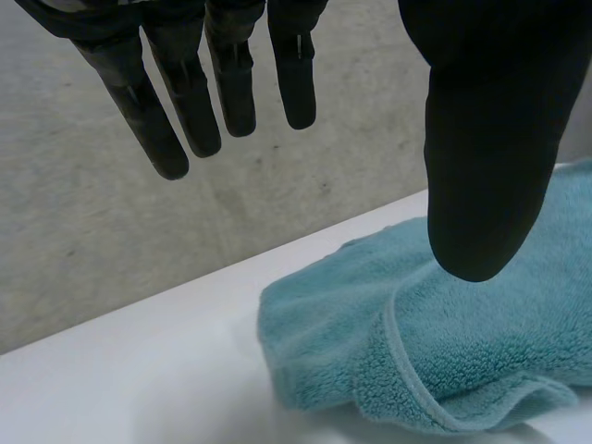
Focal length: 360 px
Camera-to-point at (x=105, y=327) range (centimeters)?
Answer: 49.5cm.
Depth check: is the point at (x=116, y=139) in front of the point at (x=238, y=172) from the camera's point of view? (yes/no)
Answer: Yes.
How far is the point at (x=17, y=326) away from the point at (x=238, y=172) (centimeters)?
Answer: 37.8cm.
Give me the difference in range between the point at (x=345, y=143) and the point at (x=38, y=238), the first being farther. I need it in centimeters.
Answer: 20.3cm.
